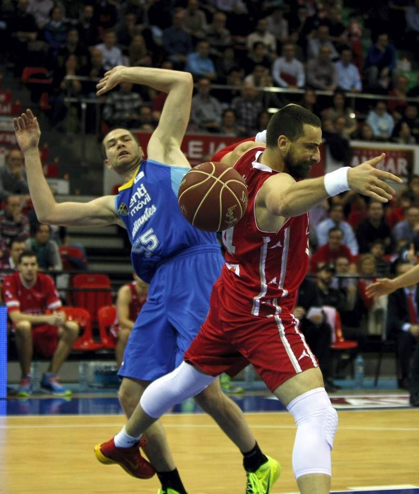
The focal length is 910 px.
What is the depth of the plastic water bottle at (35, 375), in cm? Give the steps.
Edge pixels: (35, 362), (35, 392)
True size ~ 34.9 cm
Size in the image = 392 - 362 = 30 px
Distance from the camera = focal length * true size / size in the image = 910 * 34.9 / 30 = 1058.6 cm
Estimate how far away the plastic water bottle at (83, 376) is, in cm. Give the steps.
Edge pixels: (82, 362), (82, 390)
True size ~ 33.6 cm
Size in the image = 390 - 362 = 28 px
Distance from the camera = focal length * true size / size in the image = 910 * 33.6 / 28 = 1092.0 cm
